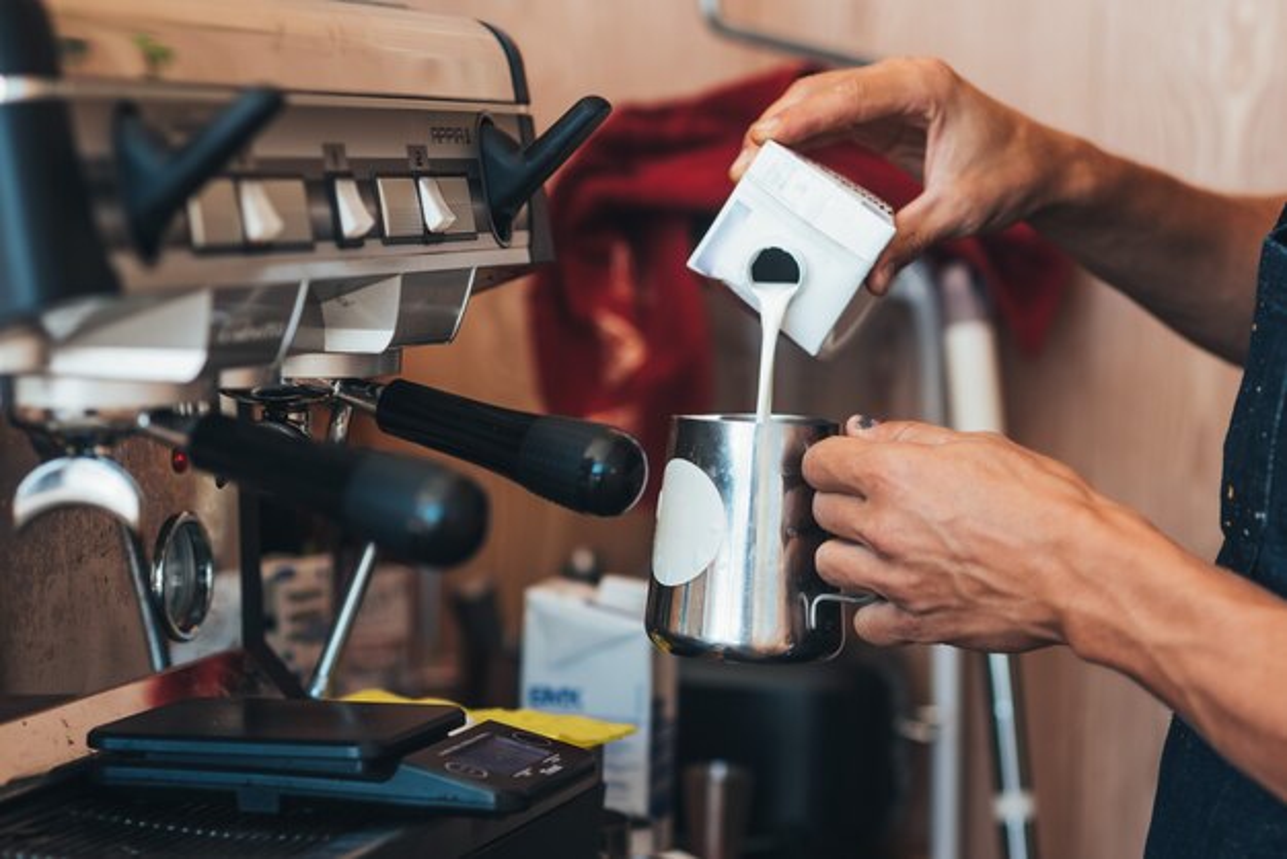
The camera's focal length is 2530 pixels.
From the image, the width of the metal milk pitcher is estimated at 8.1 cm.
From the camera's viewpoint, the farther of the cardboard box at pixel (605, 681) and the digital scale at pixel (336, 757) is the cardboard box.
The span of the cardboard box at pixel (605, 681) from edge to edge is 9.0 cm.
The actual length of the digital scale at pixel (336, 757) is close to 22.1 cm.
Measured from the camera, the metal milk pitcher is 117.4 cm away.
